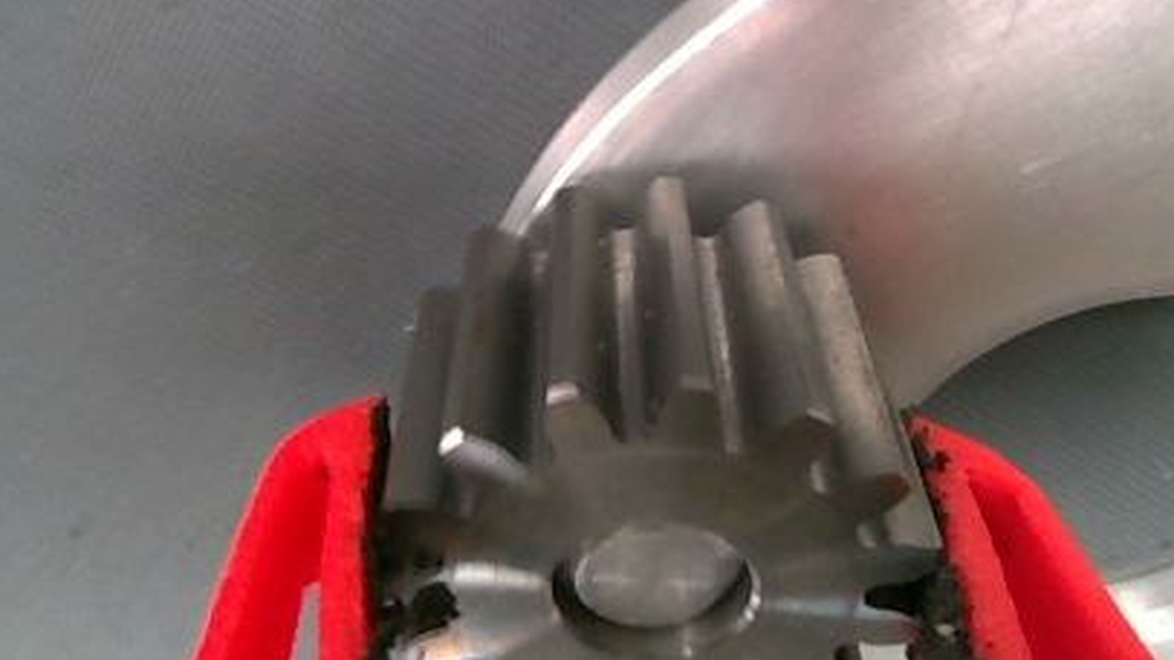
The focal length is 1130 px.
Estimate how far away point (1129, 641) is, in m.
0.070
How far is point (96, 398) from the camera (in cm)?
12.4
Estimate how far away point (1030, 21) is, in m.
0.092
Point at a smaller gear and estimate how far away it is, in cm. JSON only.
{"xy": [652, 484], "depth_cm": 7.9}
